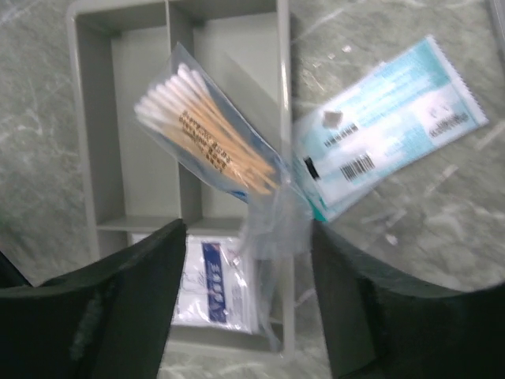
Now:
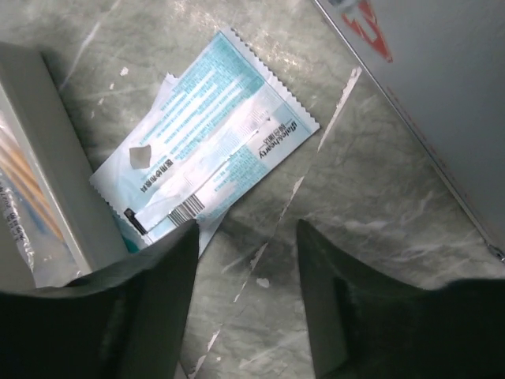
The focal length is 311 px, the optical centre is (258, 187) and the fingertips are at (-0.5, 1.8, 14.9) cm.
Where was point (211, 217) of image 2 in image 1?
[376, 177]
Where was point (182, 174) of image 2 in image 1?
[363, 139]
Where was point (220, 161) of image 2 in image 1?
[398, 134]
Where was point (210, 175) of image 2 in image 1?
[386, 143]
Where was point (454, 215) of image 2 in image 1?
out of view
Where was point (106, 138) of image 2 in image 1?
[309, 94]
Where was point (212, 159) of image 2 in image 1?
[391, 132]
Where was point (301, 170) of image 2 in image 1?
[456, 160]
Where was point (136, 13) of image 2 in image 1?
[375, 11]
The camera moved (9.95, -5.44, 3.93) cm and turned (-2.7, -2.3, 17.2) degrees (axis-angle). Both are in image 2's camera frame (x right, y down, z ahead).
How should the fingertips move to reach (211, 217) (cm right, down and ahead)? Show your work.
Match in image 1: (376, 177)
Lens distortion: small
With the camera's turn undone = (376, 177) rotated by (2.7, 2.3, -17.2) degrees = (380, 125)
Parallax in x = 380 - 211 = 169 px
Pixels from centre = 380 - 258 = 122 px
Depth = (focal length * move right - pixels from centre * move ahead) / parallax = (311 * 9.95 - 122 * 3.93) / 169 = (3094.45 - 479.46) / 169 = 2614.99 / 169 = 15.5 cm
Right of the camera = (x - centre x) * depth / focal length = (211 - 258) * 15.5 / 311 = -2.3 cm
Down from the camera = (y - centre y) * depth / focal length = (217 - 187) * 15.5 / 311 = 1.5 cm
Offset = (right, down, depth) - fingertips = (-2.3, 1.5, 15.5) - (-0.5, 1.8, 14.9) = (-1.8, -0.3, 0.6) cm
Between the fingers? maybe
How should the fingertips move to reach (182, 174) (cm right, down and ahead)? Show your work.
Match in image 1: (363, 139)
Lens distortion: small
With the camera's turn undone = (363, 139) rotated by (2.7, 2.3, -17.2) degrees = (356, 92)
Parallax in x = 356 - 182 = 174 px
Pixels from centre = 356 - 258 = 98 px
Depth = (focal length * move right - pixels from centre * move ahead) / parallax = (311 * 9.95 - 98 * 3.93) / 174 = (3094.45 - 385.14) / 174 = 2709.31 / 174 = 15.6 cm
Right of the camera = (x - centre x) * depth / focal length = (182 - 258) * 15.6 / 311 = -3.8 cm
Down from the camera = (y - centre y) * depth / focal length = (174 - 187) * 15.6 / 311 = -0.7 cm
Offset = (right, down, depth) - fingertips = (-3.8, -0.7, 15.6) - (-0.5, 1.8, 14.9) = (-3.3, -2.5, 0.7) cm
Between the fingers? no
